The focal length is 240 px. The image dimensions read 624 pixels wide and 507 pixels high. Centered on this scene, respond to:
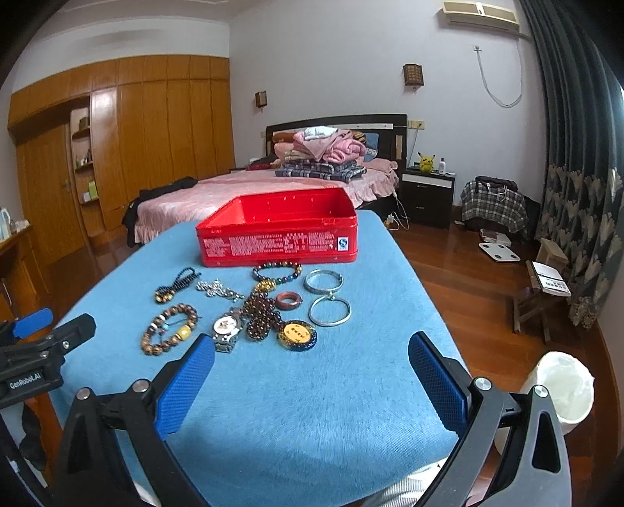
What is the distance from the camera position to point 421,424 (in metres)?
0.128

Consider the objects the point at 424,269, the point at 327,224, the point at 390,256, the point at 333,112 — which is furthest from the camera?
the point at 333,112

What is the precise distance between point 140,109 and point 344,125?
2.651 meters

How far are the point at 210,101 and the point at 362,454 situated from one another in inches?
162.38

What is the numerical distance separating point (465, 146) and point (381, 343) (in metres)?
2.377

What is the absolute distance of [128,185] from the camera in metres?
2.275

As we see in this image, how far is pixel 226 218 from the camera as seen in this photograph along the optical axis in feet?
1.471

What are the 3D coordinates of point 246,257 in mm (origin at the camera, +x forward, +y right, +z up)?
(344, -97, 13)

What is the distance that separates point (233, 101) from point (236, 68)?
1.977 ft

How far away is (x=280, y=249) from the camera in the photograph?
33.6 centimetres

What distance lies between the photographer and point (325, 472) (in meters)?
0.109

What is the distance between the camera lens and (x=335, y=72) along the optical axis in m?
2.068

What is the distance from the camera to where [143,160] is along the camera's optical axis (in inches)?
92.06

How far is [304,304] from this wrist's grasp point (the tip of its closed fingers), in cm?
13.7

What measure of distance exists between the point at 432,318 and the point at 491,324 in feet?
3.088

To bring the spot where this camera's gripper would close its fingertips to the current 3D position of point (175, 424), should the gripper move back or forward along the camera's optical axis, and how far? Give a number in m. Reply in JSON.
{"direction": "back", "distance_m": 0.068}

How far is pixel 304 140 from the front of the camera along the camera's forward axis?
1435 millimetres

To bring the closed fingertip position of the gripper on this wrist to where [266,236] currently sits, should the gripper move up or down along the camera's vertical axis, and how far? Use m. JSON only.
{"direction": "up", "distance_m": 0.078}

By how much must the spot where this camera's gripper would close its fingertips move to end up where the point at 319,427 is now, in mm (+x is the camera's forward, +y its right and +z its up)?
(9, 4, -74)

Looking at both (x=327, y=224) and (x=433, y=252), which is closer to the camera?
(x=327, y=224)

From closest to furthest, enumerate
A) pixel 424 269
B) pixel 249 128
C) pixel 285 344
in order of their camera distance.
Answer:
pixel 285 344, pixel 424 269, pixel 249 128

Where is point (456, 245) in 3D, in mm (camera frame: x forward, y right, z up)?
(1569, 1083, 160)

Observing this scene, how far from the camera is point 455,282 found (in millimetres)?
1150

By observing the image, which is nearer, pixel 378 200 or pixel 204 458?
pixel 204 458

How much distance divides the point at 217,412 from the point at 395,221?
6.733 feet

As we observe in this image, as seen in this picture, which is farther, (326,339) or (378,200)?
(378,200)

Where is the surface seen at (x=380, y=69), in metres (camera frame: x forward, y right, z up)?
(1.793, 0.717, 2.057)
